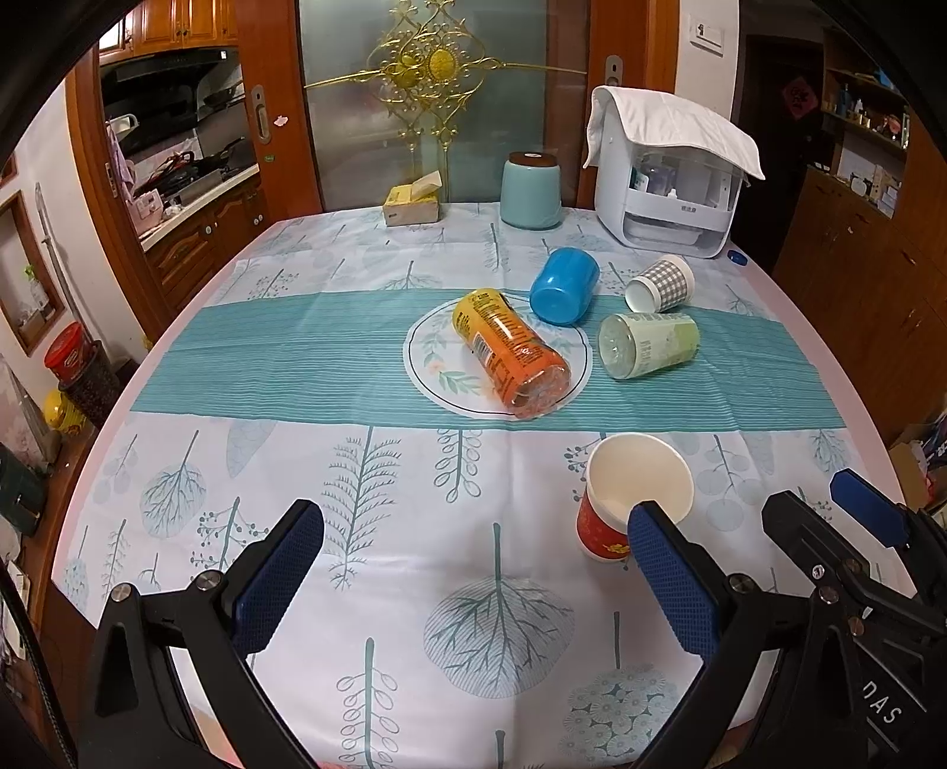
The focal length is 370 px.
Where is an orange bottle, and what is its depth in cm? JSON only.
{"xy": [527, 372], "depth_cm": 28.5}
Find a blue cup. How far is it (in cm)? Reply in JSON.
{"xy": [560, 294], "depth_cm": 38.1}
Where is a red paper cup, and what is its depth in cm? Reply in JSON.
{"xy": [629, 468], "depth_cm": 20.6}
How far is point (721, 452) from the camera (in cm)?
29.4
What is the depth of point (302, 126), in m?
0.566
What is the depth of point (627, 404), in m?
0.336
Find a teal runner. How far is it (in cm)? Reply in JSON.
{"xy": [320, 359], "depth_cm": 38.3}
